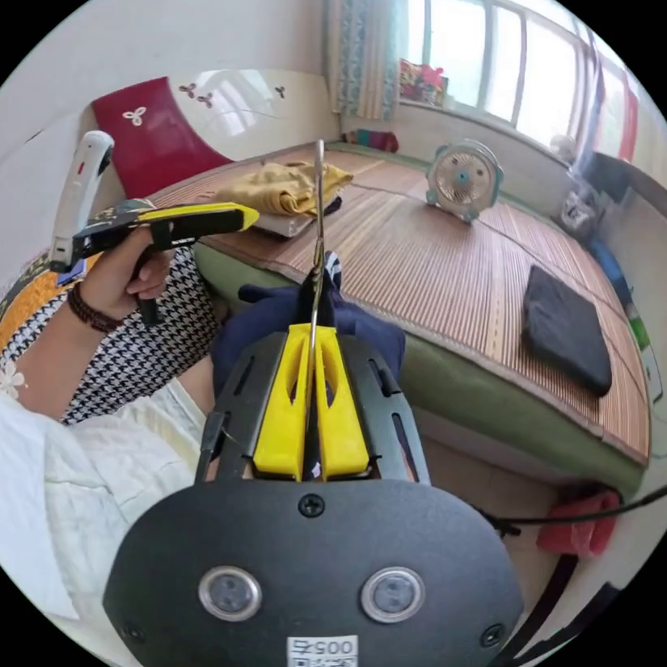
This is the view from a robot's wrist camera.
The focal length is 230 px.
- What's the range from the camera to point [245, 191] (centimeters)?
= 54.2
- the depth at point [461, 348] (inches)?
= 17.5
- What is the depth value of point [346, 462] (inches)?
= 2.4
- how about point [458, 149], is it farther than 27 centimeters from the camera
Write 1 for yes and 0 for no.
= 1
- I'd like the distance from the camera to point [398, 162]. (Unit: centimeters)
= 135.4
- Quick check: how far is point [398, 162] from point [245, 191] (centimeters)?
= 138.1
